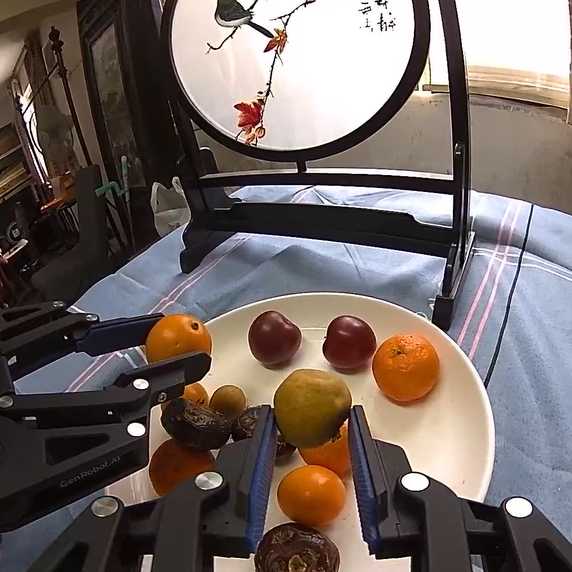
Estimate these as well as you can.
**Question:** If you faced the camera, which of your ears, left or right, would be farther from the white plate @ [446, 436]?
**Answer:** right

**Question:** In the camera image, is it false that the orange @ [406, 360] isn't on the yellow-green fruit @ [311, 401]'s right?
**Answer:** yes

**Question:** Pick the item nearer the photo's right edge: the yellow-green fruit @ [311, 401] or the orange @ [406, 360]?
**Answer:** the orange

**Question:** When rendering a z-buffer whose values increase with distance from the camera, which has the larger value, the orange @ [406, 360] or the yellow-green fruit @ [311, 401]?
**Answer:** the orange

